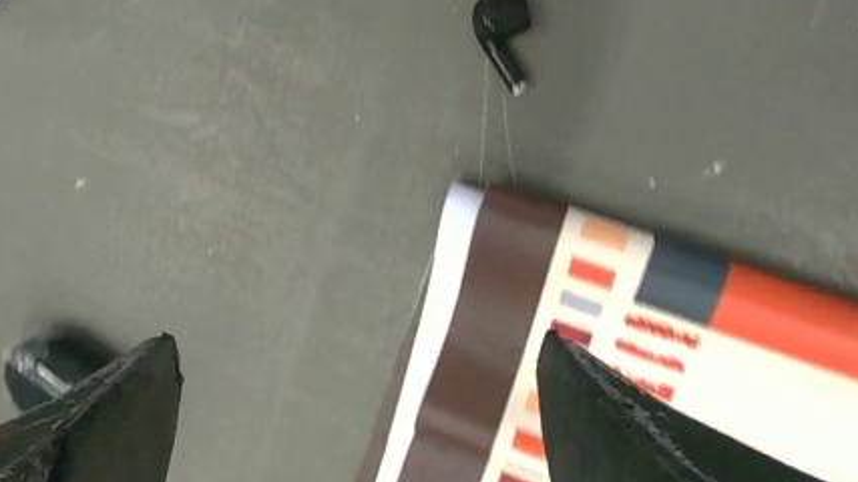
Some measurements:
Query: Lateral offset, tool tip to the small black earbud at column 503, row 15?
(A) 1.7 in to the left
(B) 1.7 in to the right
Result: (B) 1.7 in to the right
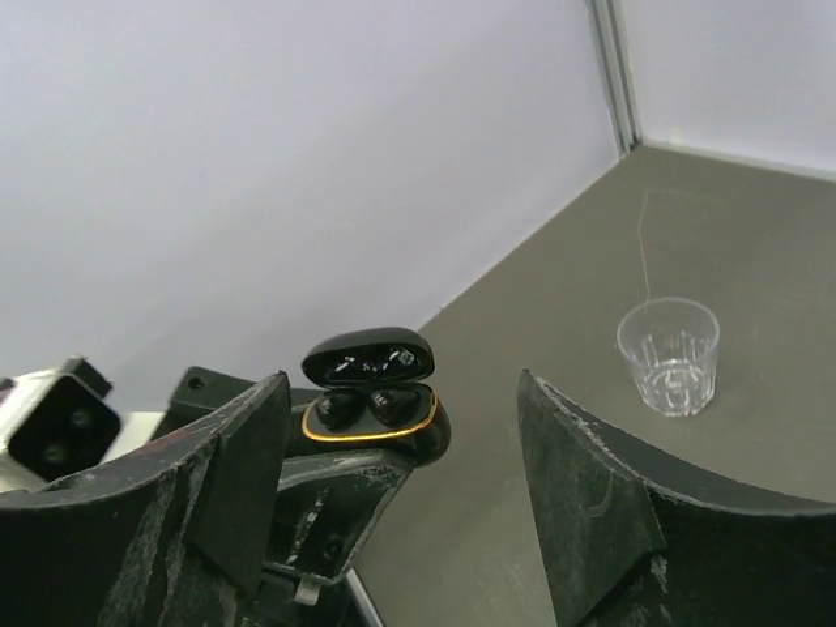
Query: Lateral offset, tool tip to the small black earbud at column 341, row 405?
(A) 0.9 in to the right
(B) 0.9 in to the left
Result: (B) 0.9 in to the left
